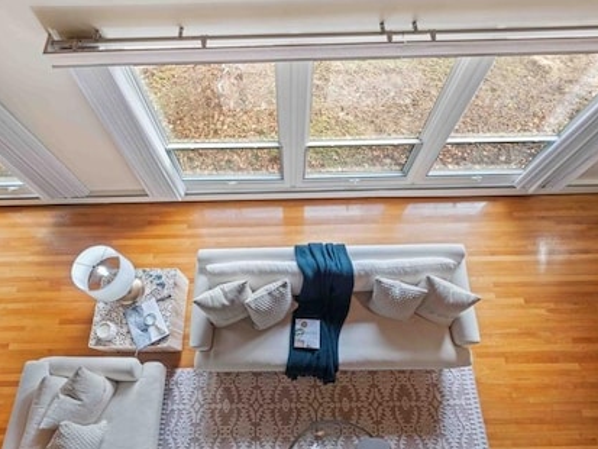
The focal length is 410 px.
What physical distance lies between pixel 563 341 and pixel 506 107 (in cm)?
160

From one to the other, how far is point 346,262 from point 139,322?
50.9 inches

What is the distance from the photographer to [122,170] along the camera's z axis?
298 cm

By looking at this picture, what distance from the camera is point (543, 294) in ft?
9.75

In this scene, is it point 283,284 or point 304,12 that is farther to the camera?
point 283,284

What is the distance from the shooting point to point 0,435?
250cm

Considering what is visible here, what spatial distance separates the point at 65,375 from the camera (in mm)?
2258

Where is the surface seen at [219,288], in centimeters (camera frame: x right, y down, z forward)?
(-44, 35, 223)

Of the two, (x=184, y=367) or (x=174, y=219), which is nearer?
(x=184, y=367)

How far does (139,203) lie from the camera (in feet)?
11.0

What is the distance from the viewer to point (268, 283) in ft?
7.66

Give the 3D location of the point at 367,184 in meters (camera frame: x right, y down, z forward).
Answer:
(0.53, -0.31, 3.29)

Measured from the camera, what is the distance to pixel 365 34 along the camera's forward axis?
1.93 meters

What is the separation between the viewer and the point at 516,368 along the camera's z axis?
2.70 meters

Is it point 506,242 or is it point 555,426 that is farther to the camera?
point 506,242

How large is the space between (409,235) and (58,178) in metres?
2.66

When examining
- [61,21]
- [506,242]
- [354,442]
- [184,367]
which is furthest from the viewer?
[506,242]

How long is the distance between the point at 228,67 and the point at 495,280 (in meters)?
2.35

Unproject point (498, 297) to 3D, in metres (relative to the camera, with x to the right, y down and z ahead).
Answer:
(1.42, 0.52, 2.96)

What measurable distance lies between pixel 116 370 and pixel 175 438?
0.58 metres

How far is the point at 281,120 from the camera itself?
2.55 m

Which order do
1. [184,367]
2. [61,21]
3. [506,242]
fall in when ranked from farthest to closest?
1. [506,242]
2. [184,367]
3. [61,21]

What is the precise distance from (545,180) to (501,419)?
175cm
